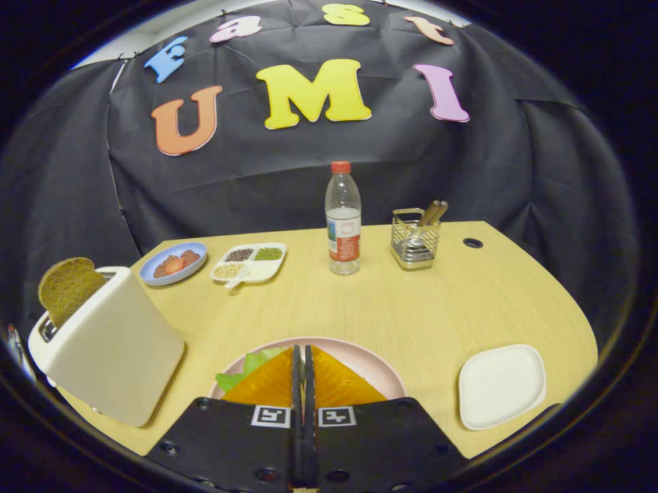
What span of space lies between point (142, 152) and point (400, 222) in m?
0.997

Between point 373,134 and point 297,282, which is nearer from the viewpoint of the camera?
point 297,282

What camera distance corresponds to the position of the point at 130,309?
15.8 cm

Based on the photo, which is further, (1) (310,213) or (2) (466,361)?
(1) (310,213)

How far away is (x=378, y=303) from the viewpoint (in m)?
0.343

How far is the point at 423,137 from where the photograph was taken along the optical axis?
635mm

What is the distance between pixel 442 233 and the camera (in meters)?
0.589

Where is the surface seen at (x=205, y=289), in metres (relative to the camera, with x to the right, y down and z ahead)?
(-0.255, 0.103, 0.398)

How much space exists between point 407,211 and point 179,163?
0.806 metres

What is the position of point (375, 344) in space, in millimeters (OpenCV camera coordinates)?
(65, 148, 261)

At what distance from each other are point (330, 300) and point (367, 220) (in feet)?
1.638

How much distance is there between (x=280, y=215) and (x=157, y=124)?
2.367 ft

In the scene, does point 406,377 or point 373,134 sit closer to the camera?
point 406,377

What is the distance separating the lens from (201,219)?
747mm

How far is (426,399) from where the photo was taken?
0.540 ft

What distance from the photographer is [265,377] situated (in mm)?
95

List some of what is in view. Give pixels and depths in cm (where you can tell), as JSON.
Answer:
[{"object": "toaster", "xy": [110, 346]}, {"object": "bread slice", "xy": [68, 287]}, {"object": "divided tray", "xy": [249, 263], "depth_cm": 46.8}, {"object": "white tray", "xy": [501, 384]}, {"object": "wire holder", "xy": [415, 239]}, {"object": "pink plate", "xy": [371, 366], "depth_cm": 20.9}]

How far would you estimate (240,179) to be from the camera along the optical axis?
2.302 ft
